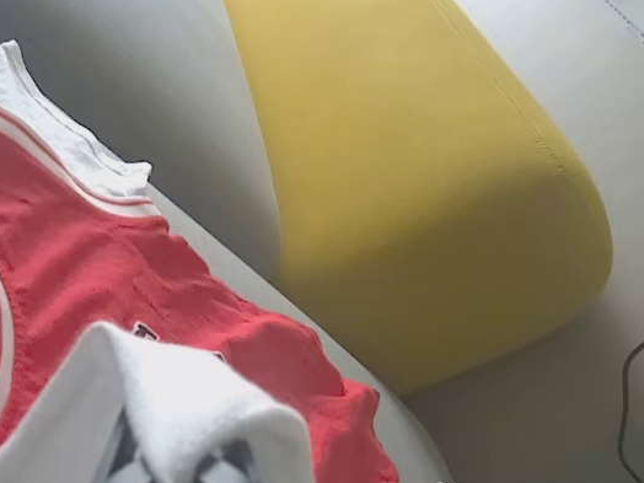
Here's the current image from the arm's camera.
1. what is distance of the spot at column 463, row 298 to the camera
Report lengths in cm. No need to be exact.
Around 84 cm.
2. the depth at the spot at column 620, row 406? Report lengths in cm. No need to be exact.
Depth: 85 cm.
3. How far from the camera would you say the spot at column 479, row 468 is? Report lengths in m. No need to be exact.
Approximately 0.88 m.
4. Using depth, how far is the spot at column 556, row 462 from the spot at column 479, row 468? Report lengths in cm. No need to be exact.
That's roughly 9 cm.
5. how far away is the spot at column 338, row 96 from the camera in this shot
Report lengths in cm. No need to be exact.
About 99 cm from the camera.
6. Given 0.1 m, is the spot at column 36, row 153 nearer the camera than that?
No.
